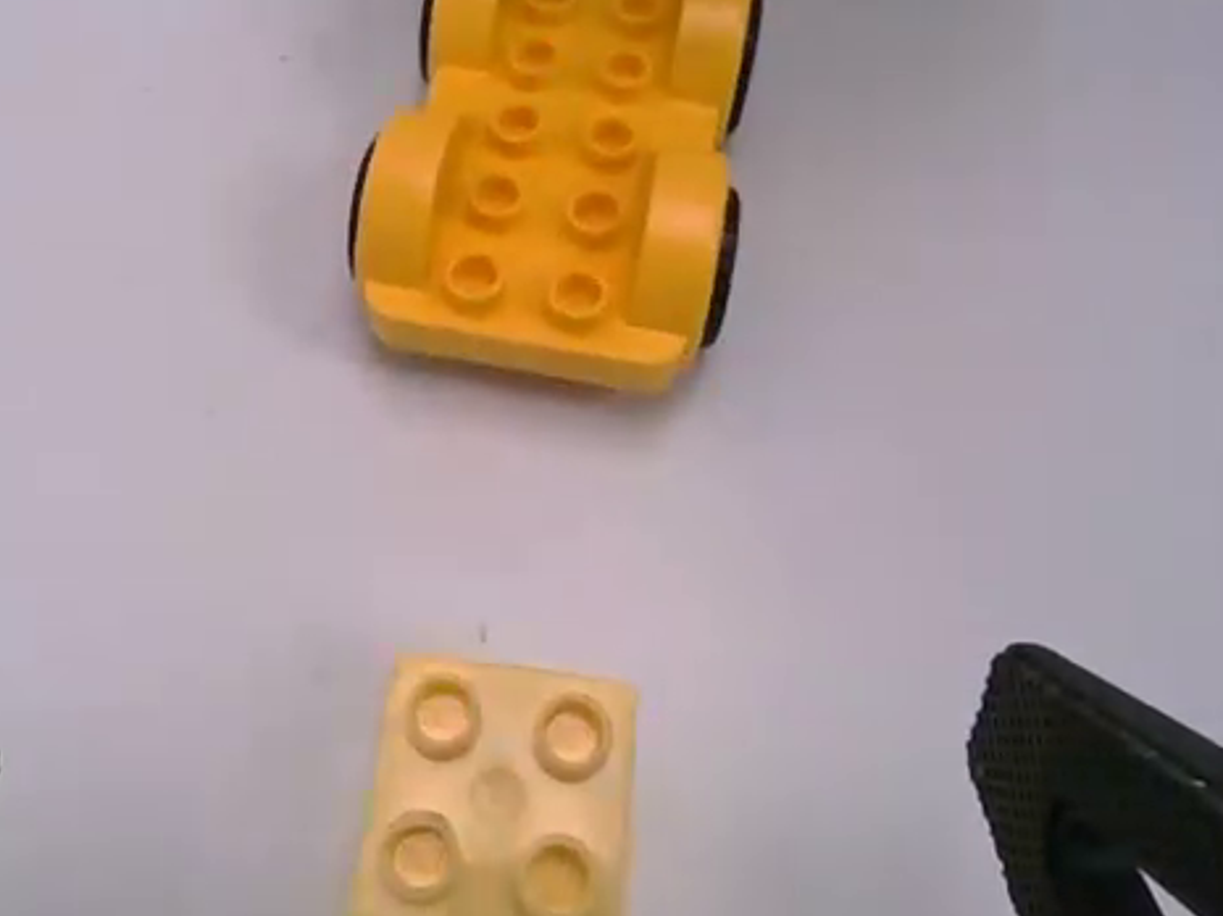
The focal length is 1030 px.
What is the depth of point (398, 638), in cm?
15.4
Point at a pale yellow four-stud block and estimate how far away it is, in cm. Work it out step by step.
Location: (495, 814)
Opposite edges: (370, 804), (630, 816)
Apparent span = sqrt((630 - 370)**2 + (816 - 804)**2) = 260 px
Actual span ~ 3.1 cm
Distance from the camera = focal length * actual span / apparent span = 1030 * 3.1 / 260 = 12.3 cm
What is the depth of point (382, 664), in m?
0.152
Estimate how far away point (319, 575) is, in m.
0.159
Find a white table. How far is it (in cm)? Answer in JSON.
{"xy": [11, 380], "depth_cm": 17.7}
